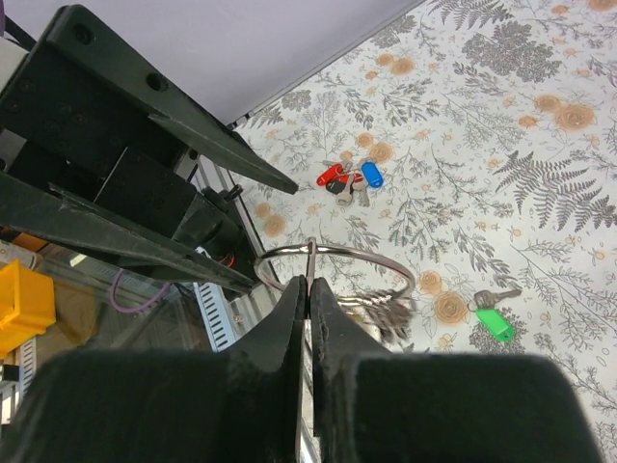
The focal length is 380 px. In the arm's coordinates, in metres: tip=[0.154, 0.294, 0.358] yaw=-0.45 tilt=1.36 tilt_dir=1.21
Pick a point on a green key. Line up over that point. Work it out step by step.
Green key: pixel (494, 320)
Going straight down, the gripper lands at: (420, 377)
Error right in the picture ≈ 0.091 m
Error up in the picture ≈ 0.058 m
Picture right, in the arm's axes = (cos(yaw), sin(yaw)) = (cos(-0.45), sin(-0.45)) = (0.900, -0.435)
Picture up, in the arm's axes = (-sin(yaw), cos(yaw)) = (0.435, 0.900)
Move = error right × picture right + error up × picture up = 0.091 × (0.900, -0.435) + 0.058 × (0.435, 0.900) = (0.107, 0.013) m
Goal = tip + move = (0.154, 0.294) + (0.107, 0.013) = (0.261, 0.307) m
Length of the move = √(0.107² + 0.013²) = 0.108 m
Lined up before moving (within 0.02 m)? 0.108 ≥ 0.02, so no
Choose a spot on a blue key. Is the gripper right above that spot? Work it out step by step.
Blue key: pixel (371, 174)
Going straight down, the gripper lands at: (420, 377)
Error right in the picture ≈ -0.036 m
Error up in the picture ≈ 0.291 m
Picture right, in the arm's axes = (cos(yaw), sin(yaw)) = (cos(-0.45), sin(-0.45)) = (0.900, -0.435)
Picture up, in the arm's axes = (-sin(yaw), cos(yaw)) = (0.435, 0.900)
Move = error right × picture right + error up × picture up = -0.036 × (0.900, -0.435) + 0.291 × (0.435, 0.900) = (0.094, 0.278) m
Goal = tip + move = (0.154, 0.294) + (0.094, 0.278) = (0.248, 0.572) m
Length of the move = √(0.094² + 0.278²) = 0.293 m
Lined up (within 0.02 m)? 0.293 ≥ 0.02, so no
